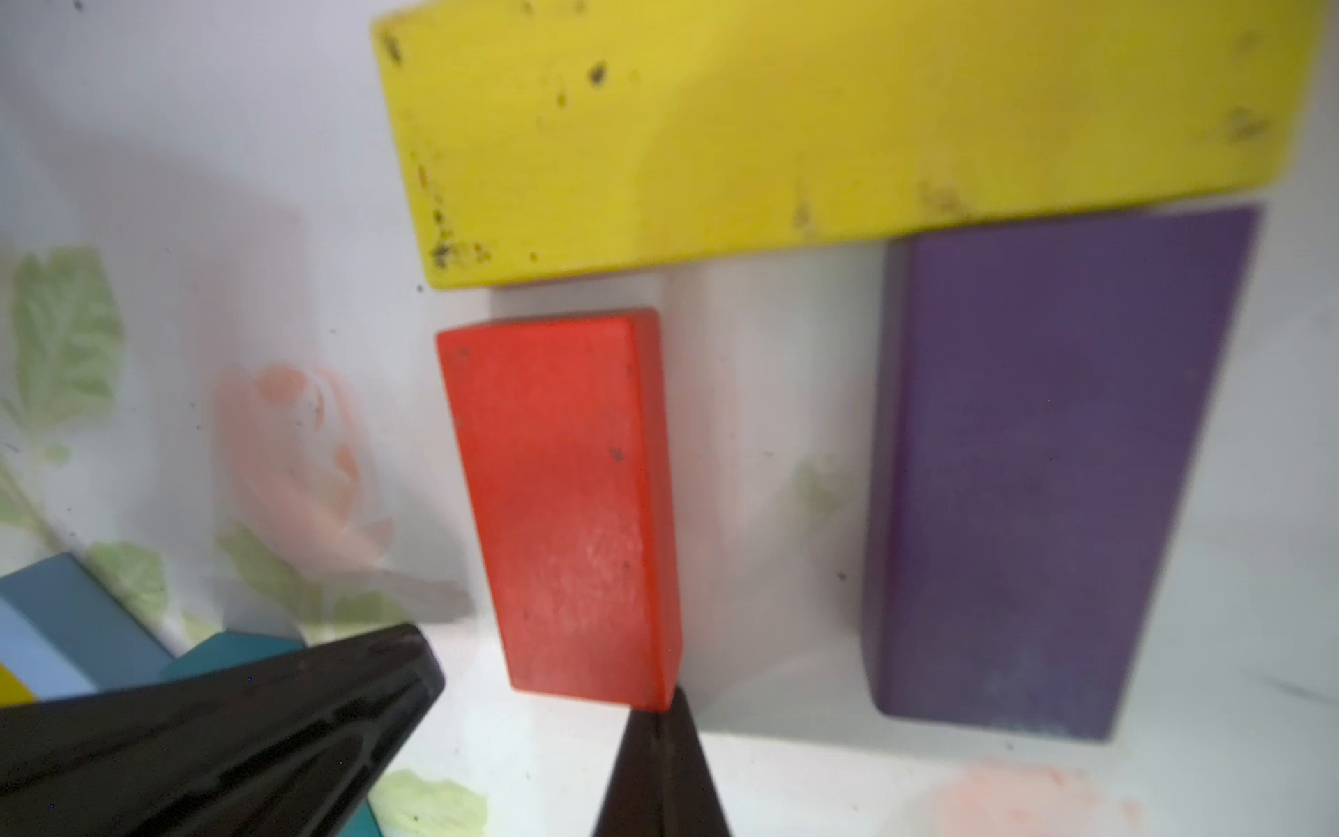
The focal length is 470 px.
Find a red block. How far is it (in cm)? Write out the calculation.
Pixel: (564, 507)
Opposite edges: (547, 318), (575, 697)
Apparent size = √((575 - 547)² + (697 - 318)²) = 380 px
Actual size ≈ 5.7 cm
Distance = focal length · actual size / apparent size = 470 · 5.7 / 380 = 7.0 cm
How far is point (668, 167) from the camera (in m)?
0.051
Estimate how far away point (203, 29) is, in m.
0.073
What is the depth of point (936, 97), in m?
0.044
